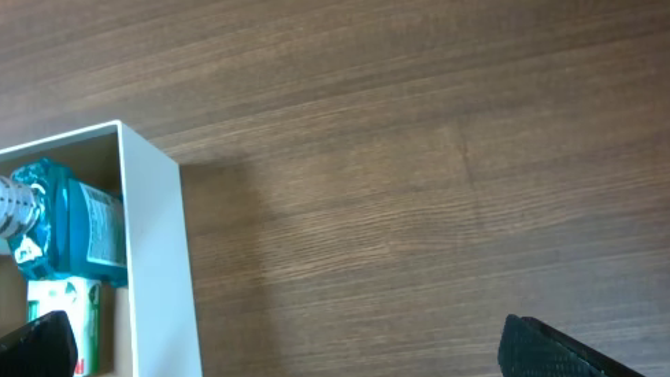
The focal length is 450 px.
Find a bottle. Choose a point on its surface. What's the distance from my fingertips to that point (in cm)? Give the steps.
Where the fingertips would meet: pixel (297, 334), depth ≈ 9.5 cm
Bottle: pixel (58, 218), depth ≈ 26.6 cm
Ahead = object depth − fingertip depth = 26.6 − 9.5 = 17.1 cm
Right of the fingertips ≈ -14.4 cm
Down from the fingertips ≈ -0.6 cm
Total distance = √(ahead² + right² + down²) = √(17.1² + (-14.4)² + (-0.6)²) = 22.4 cm
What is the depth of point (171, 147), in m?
0.413
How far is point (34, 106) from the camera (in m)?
0.453
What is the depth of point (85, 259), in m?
0.281
